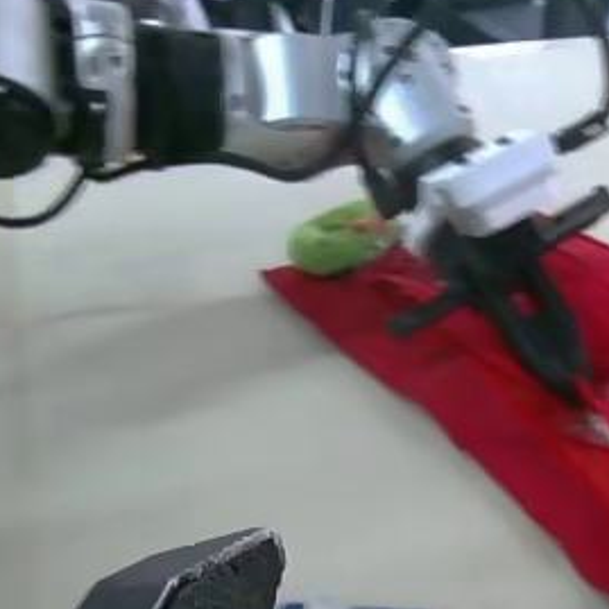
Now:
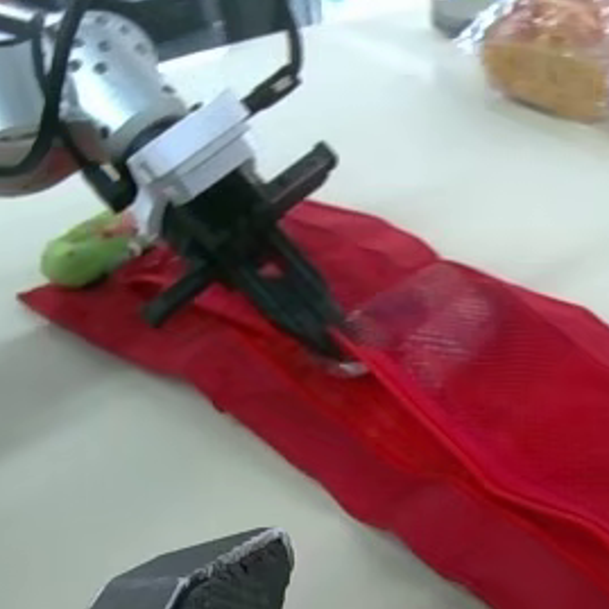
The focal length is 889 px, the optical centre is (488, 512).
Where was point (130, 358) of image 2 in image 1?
[365, 359]
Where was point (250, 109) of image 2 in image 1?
[557, 148]
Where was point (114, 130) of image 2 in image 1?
[405, 142]
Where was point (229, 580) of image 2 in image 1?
on the gripper
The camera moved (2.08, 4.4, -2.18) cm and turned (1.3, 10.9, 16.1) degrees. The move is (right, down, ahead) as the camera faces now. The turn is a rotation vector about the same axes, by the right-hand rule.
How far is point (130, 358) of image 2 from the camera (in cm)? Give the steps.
Match in image 1: (365, 359)
Lens distortion: small
Without the rotation = (365, 359) rotated by (-1.3, -10.9, -16.1) degrees = (151, 439)
Disparity in y = 439 - 358 = 81 px
Pixels from centre = 439 - 512 = -73 px
Depth = (focal length · move down - pixels from centre · move ahead) / disparity = (889 · 4.4 - (-73) · (-2.18)) / 81 = (3911.6 - 159.14) / 81 = 3752.46 / 81 = 46.3 cm
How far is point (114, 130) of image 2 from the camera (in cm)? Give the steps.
Match in image 1: (405, 142)
Lens distortion: small
Without the rotation = (405, 142) rotated by (-1.3, -10.9, -16.1) degrees = (130, 211)
Disparity in y = 211 - 130 = 81 px
Pixels from centre = 211 - 512 = -301 px
Depth = (focal length · move down - pixels from centre · move ahead) / disparity = (889 · 4.4 - (-301) · (-2.18)) / 81 = (3911.6 - 656.18) / 81 = 3255.42 / 81 = 40.2 cm
